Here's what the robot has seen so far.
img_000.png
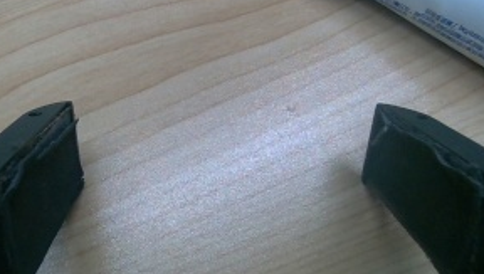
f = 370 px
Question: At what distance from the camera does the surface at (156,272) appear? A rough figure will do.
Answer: 9 centimeters

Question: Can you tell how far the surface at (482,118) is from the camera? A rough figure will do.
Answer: 12 centimeters

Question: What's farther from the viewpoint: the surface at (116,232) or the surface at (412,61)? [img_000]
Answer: the surface at (412,61)

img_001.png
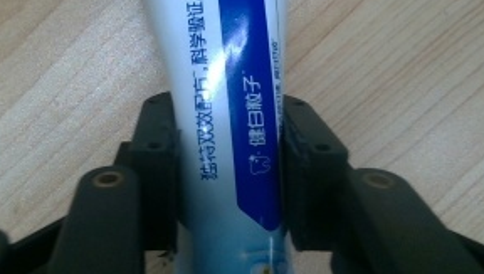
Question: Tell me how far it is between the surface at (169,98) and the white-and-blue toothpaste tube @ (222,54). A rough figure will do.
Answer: 3 centimeters

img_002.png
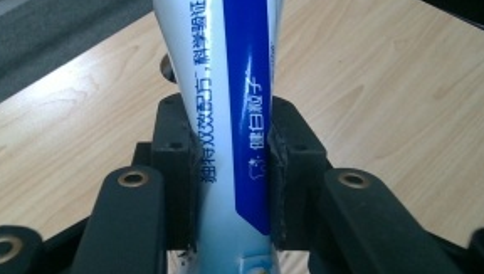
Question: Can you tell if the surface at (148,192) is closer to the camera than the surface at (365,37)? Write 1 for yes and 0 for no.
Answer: 1

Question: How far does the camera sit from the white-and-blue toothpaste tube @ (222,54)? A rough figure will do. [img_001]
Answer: 8 centimeters

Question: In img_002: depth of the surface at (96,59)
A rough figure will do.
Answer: 34 centimeters

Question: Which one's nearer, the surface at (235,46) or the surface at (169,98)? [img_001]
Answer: the surface at (235,46)

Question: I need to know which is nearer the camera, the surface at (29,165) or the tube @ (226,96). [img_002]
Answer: the tube @ (226,96)

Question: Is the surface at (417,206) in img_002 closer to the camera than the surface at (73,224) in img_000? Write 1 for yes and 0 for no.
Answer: 0

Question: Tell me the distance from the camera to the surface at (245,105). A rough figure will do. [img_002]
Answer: 9 centimeters

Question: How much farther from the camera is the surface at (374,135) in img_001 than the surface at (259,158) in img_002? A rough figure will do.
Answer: 3 centimeters

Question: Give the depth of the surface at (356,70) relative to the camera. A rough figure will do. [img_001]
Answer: 12 centimeters

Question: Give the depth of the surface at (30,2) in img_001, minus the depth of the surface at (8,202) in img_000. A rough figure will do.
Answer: 5 centimeters

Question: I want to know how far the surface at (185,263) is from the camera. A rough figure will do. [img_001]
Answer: 9 centimeters

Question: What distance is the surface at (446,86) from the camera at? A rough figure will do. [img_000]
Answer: 13 centimeters

